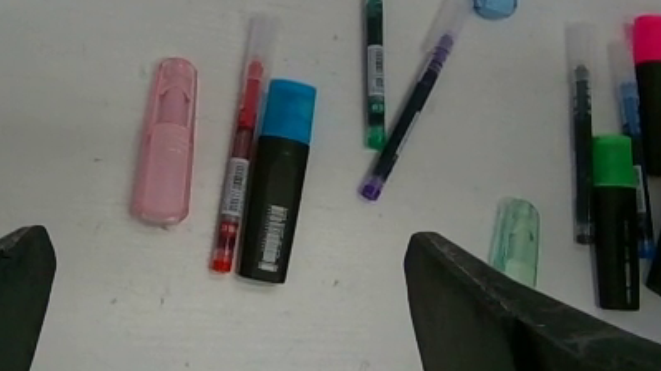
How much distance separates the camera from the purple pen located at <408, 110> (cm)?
37 cm
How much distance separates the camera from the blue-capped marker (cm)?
33 cm
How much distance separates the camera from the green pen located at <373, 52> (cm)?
37 cm
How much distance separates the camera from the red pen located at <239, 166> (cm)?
33 cm
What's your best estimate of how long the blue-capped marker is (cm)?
10 cm
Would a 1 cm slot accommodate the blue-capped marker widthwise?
No
